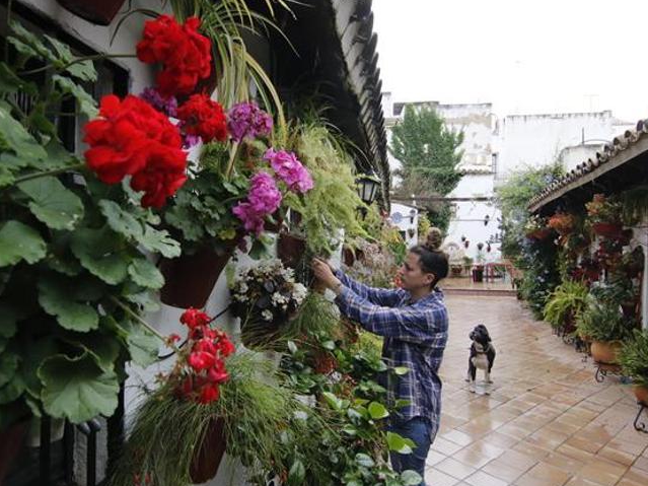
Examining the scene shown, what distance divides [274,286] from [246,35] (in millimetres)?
1441

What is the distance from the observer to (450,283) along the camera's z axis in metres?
20.6

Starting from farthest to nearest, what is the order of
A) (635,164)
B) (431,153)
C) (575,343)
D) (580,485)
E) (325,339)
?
(431,153) → (575,343) → (635,164) → (580,485) → (325,339)

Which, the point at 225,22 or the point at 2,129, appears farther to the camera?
the point at 225,22

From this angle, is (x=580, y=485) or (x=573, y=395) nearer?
(x=580, y=485)

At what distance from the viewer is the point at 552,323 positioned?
32.1 ft

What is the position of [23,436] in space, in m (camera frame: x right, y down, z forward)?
(-0.51, 0.33, 0.81)

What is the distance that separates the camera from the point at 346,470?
5.88 ft

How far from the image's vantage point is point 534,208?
1117cm

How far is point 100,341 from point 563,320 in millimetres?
9780

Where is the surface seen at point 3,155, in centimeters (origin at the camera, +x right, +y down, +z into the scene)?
(-49, -13, 73)

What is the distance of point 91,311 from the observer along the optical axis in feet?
2.52

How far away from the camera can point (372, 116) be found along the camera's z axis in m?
4.05

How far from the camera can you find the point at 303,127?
263cm

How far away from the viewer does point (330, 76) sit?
302cm

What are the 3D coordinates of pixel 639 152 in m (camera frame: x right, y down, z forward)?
(2.89, -0.83, 4.71)

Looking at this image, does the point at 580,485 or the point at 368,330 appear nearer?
the point at 368,330

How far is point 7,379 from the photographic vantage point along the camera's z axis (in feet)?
2.21

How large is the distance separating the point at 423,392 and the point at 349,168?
1238mm

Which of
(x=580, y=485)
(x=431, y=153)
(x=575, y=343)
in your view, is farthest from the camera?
(x=431, y=153)

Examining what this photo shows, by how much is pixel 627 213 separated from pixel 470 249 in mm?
21082

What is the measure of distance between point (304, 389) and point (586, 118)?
1055 inches

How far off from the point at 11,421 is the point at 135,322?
0.26 m
